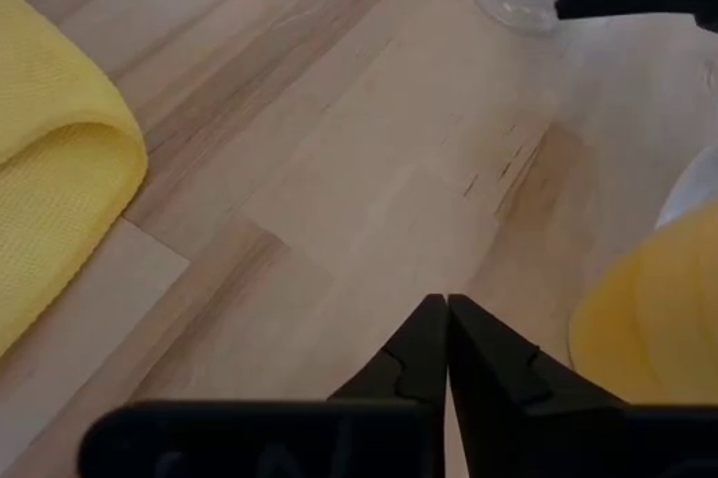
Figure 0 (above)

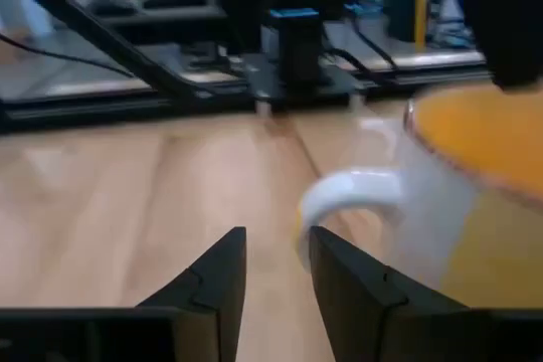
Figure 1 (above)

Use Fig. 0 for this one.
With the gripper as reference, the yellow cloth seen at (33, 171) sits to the left.
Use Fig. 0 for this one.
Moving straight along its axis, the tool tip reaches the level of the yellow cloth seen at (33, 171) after 1.8 inches.
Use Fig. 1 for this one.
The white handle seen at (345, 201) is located 0.9 inches from the end effector's fingertips.
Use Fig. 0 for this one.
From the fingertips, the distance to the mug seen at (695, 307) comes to 3.0 inches.
